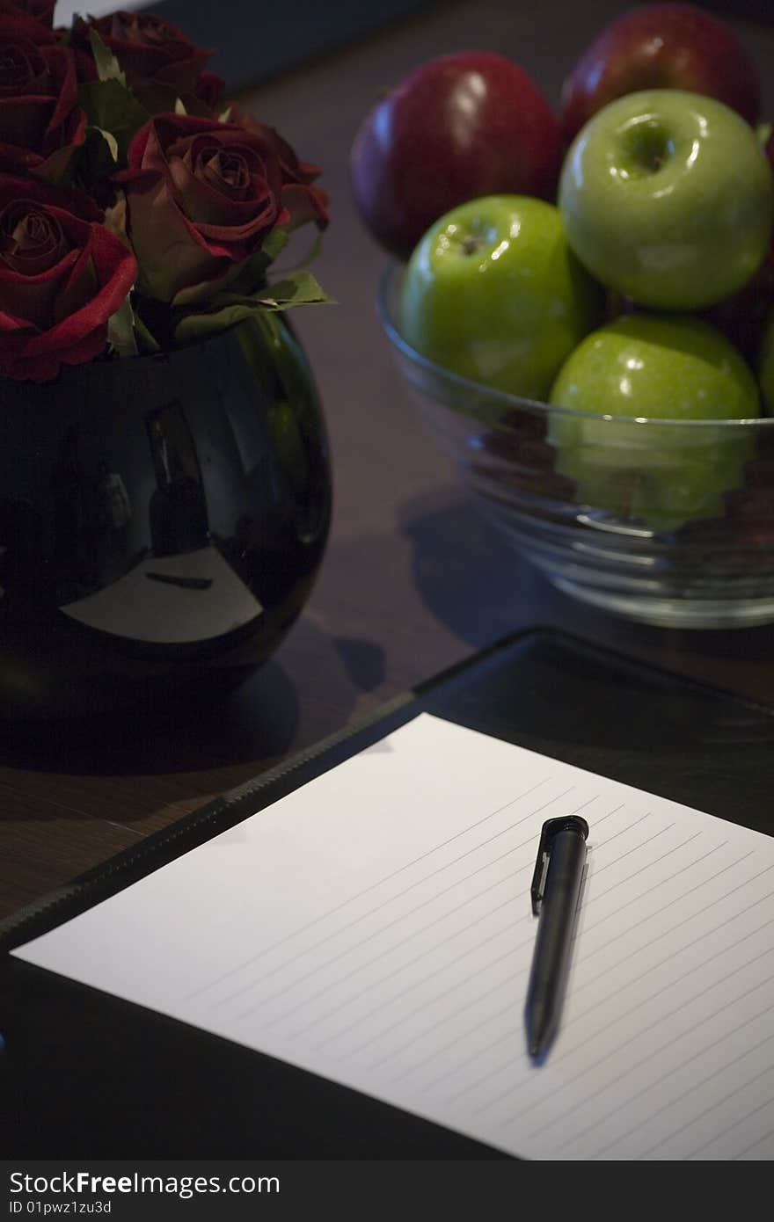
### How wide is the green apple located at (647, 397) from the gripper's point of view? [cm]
7.9 cm

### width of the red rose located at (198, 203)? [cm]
6.5 cm

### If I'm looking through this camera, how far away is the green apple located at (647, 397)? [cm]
88.6 cm

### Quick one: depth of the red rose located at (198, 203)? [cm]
79.1 cm

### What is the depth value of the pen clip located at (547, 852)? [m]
0.788 m

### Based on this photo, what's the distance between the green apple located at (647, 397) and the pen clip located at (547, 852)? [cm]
19.9 cm

